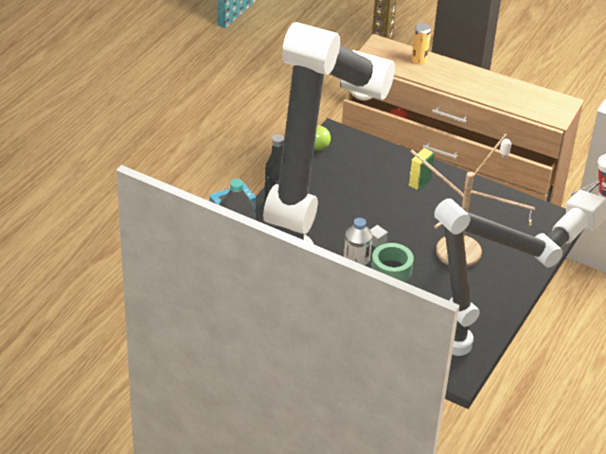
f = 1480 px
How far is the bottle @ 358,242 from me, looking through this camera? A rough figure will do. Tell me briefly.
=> The scene depth at the bottle @ 358,242 is 12 ft.
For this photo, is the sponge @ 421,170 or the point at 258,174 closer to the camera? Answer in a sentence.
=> The nearer to the camera, of the sponge @ 421,170 and the point at 258,174, is the sponge @ 421,170.
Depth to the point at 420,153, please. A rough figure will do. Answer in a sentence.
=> Relative to the camera, the point at 420,153 sits at a depth of 12 ft.
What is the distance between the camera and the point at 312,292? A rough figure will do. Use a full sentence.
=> The camera's distance to the point at 312,292 comes out to 10 ft.
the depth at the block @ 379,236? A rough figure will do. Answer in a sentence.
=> The range from the camera to the block @ 379,236 is 12 ft.
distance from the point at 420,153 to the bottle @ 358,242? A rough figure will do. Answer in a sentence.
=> A straight line from the point at 420,153 to the bottle @ 358,242 would be 1 ft long.
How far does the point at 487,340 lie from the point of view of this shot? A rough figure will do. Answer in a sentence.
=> The point at 487,340 lies at roughly 12 ft from the camera.
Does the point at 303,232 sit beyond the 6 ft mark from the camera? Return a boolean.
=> true
